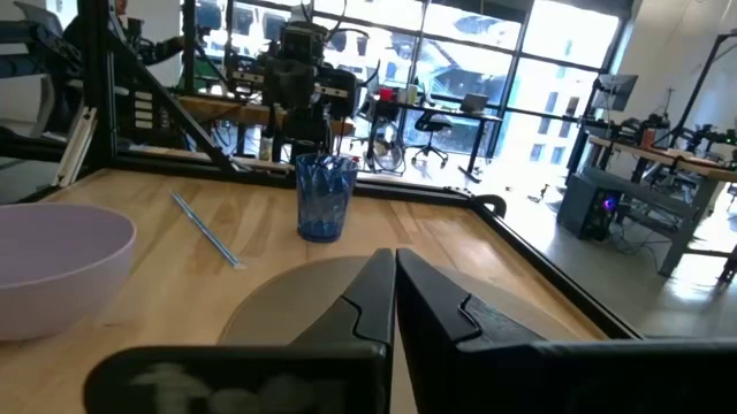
Taken left-right from the claw, the bowl at <65, 240> is located 302 mm to the left.
